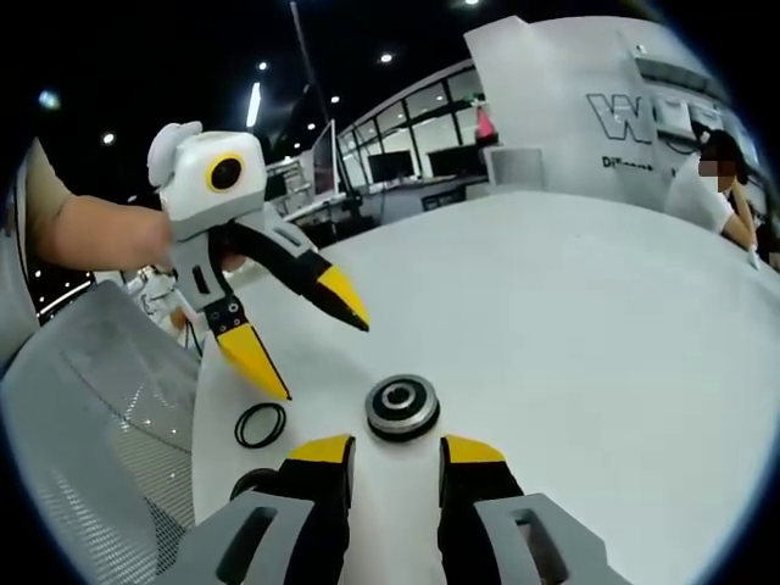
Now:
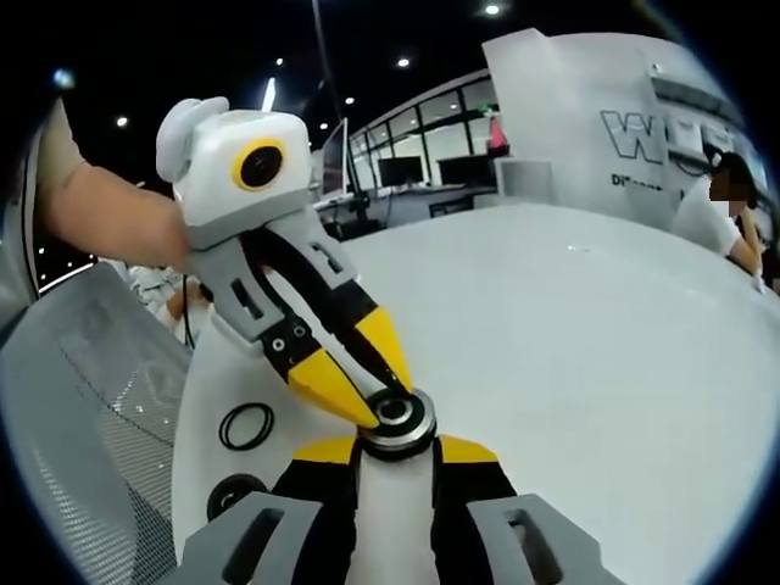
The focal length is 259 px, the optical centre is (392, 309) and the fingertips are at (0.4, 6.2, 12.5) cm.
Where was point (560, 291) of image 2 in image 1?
[551, 278]
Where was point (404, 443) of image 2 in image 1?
[408, 425]
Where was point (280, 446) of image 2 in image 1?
[294, 440]
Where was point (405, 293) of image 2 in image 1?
[400, 288]
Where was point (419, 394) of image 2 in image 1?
[421, 380]
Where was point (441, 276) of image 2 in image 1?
[435, 269]
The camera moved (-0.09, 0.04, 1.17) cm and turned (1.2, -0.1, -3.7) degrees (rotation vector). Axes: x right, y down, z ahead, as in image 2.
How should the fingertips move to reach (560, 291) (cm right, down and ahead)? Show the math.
In image 1: (551, 278)
Lens distortion: too large to triangulate
Estimated depth ≈ 24.4 cm
Right of the camera ≈ 18.6 cm
Down from the camera ≈ -2.0 cm
Offset = (right, down, depth) − fingertips = (18.6, -2.0, 24.4) − (0.4, 6.2, 12.5) = (18.2, -8.2, 11.9) cm
Between the fingers? no
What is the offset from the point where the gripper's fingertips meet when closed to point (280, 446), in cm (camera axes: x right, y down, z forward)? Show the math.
In image 1: (294, 440)
Lens distortion: too large to triangulate
Estimated depth ≈ 13.3 cm
Right of the camera ≈ -6.9 cm
Down from the camera ≈ 8.5 cm
Offset = (right, down, depth) − fingertips = (-6.9, 8.5, 13.3) − (0.4, 6.2, 12.5) = (-7.3, 2.3, 0.8) cm
Between the fingers? no
